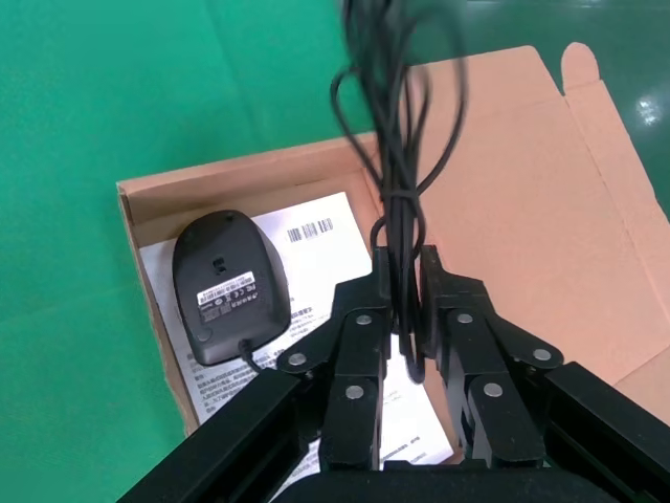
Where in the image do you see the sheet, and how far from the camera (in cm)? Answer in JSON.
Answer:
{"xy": [317, 237], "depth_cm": 34.1}

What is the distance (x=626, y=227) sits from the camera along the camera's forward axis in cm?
36.1

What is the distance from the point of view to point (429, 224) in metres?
0.315

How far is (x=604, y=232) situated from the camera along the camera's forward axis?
35.4cm

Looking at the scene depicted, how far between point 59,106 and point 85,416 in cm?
19.6

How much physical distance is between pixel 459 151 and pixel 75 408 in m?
0.296

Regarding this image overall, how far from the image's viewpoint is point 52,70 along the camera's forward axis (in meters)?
0.319

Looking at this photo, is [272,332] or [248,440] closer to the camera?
[248,440]

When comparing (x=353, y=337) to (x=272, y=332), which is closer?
(x=353, y=337)

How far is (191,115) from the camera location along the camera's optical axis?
34.0cm

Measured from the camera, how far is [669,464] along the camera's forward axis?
67 mm

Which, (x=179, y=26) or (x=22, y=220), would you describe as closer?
(x=22, y=220)

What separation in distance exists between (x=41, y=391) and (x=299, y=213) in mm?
188

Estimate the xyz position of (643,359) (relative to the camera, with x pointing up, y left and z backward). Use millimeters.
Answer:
(-84, -240, -331)

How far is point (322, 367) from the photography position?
101mm

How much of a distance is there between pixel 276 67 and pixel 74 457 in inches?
11.84

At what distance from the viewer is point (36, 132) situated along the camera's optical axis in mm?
304

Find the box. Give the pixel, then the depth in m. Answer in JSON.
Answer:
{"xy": [549, 210], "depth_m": 0.344}

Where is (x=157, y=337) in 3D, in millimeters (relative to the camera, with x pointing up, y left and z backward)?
(-50, 101, -272)
